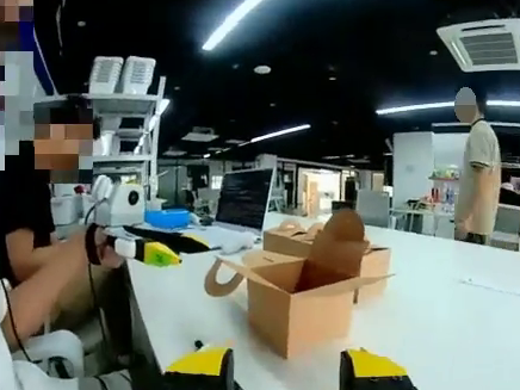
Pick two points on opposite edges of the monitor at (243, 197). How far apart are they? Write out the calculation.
Actual span ≈ 23.0 cm
Opposite edges: (238, 227), (249, 169)
Apparent span = √((249 - 238)² + (227 - 169)²) = 59 px
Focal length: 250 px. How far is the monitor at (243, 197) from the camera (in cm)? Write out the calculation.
Depth = focal length · actual span / apparent span = 250 · 23.0 / 59 = 97.5 cm
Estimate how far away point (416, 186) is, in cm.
459.5
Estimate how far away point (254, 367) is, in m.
0.24
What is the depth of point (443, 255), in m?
0.70
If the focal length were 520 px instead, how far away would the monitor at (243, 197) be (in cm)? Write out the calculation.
Depth = focal length · actual span / apparent span = 520 · 23.0 / 59 = 202.7 cm
